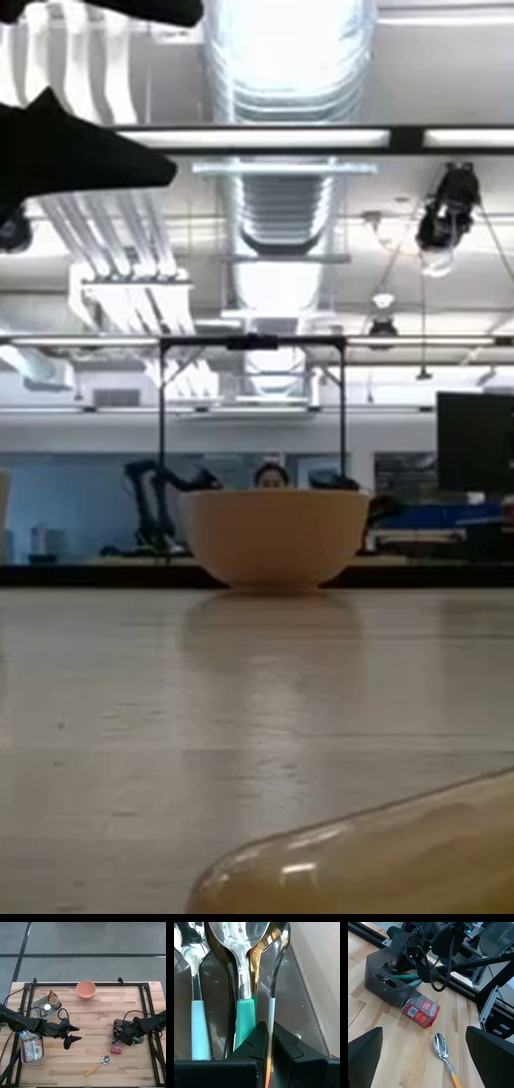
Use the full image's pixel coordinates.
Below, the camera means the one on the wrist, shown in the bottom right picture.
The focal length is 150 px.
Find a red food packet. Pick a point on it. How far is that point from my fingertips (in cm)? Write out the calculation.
Where the fingertips would meet: at (425, 1032), depth ≈ 11.0 cm
Red food packet: at (421, 1008), depth ≈ 36.5 cm
Ahead = object depth - fingertip depth = 36.5 - 11.0 = 25.5 cm
Right of the fingertips ≈ 1.3 cm
Down from the fingertips ≈ -1.3 cm
Distance = sqrt(ahead^2 + right^2 + down^2) = sqrt(25.5^2 + 1.3^2 + (-1.3)^2) = 25.6 cm
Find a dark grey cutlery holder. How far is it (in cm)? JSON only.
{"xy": [383, 980], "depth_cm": 34.4}
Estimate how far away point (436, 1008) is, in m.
0.388
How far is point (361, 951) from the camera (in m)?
0.492
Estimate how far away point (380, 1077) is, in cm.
26.2
